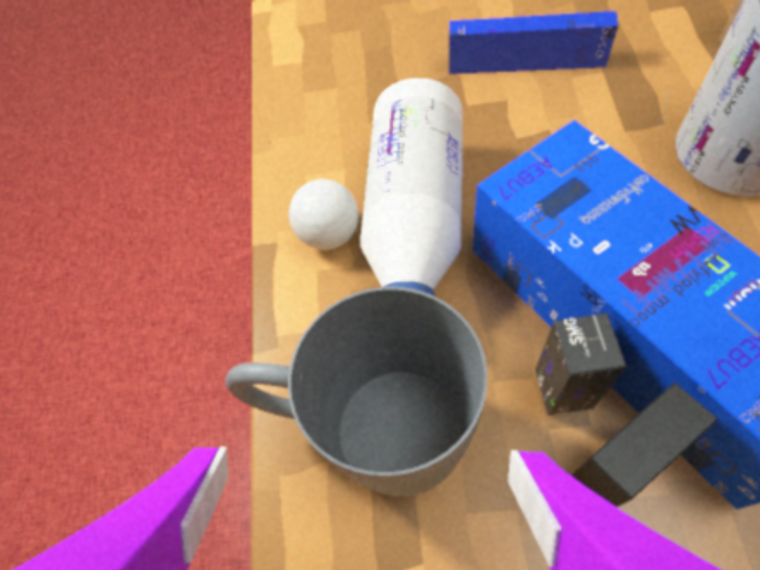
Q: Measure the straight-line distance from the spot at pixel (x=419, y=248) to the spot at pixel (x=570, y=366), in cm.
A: 9.9
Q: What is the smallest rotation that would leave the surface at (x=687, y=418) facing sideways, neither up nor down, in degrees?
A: 90
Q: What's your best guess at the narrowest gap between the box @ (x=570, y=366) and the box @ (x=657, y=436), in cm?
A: 1.7
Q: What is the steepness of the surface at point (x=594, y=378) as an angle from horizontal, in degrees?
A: 89
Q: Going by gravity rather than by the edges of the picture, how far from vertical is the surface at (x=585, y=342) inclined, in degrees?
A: 90
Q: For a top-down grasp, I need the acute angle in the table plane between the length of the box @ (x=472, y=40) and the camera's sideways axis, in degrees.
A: 5
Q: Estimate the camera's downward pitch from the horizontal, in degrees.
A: 59
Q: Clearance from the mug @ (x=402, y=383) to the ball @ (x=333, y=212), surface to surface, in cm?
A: 8.3
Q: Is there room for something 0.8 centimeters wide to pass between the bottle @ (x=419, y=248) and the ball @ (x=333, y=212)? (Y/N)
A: N
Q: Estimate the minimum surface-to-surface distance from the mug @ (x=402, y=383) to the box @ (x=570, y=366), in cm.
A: 3.9
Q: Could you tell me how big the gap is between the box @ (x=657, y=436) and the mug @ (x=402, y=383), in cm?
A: 4.4
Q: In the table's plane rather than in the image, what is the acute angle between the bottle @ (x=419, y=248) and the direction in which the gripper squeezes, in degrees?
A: 85
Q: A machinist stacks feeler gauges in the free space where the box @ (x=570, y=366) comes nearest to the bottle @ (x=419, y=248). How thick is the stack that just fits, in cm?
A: 5.8
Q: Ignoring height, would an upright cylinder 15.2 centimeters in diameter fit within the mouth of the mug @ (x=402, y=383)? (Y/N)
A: N
